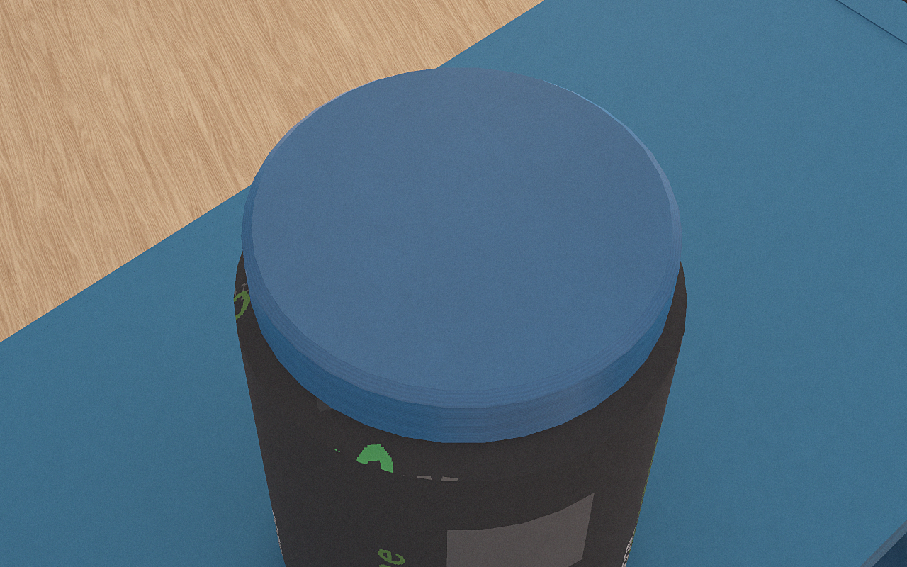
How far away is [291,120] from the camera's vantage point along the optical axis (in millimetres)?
2701

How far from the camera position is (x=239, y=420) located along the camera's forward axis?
35.1cm

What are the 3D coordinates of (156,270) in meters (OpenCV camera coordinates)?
(-0.081, -0.004, 0.380)

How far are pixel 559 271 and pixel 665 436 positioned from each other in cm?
12.4

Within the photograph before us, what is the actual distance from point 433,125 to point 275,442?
6.6 cm

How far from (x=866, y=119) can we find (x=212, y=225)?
0.196 m

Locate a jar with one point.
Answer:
[459,324]

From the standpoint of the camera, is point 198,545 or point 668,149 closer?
point 198,545

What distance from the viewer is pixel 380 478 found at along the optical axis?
23.9 centimetres

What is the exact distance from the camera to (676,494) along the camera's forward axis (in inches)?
13.36

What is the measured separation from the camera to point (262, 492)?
33.9 centimetres

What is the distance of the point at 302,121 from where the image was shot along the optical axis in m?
0.259

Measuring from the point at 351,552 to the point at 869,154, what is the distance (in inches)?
8.60

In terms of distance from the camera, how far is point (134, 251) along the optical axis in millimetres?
2501

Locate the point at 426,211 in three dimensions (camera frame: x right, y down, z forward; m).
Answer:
(-0.005, -0.013, 0.246)

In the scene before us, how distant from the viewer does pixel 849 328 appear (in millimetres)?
370

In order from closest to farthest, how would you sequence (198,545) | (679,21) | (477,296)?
(477,296)
(198,545)
(679,21)

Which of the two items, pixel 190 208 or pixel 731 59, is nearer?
pixel 731 59
